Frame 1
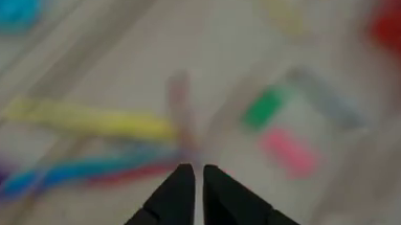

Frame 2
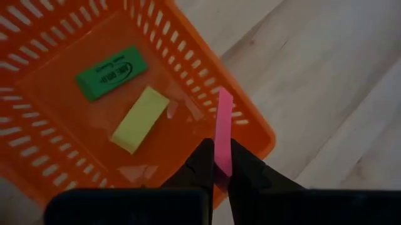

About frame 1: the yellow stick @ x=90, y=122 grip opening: 1.0 inches.
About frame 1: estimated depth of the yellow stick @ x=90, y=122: 11.1 inches.
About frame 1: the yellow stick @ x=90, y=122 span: 5.6 inches.
